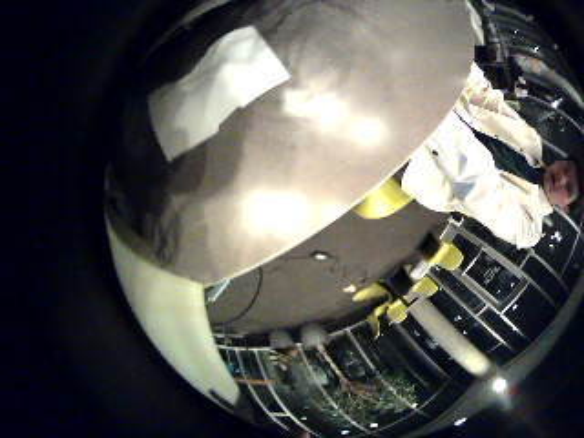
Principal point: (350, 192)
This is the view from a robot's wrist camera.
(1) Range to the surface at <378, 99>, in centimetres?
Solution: 7.0
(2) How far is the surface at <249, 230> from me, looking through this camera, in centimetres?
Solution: 6.4
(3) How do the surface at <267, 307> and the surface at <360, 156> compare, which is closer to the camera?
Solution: surface at <360, 156>
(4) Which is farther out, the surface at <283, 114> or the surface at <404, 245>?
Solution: surface at <404, 245>
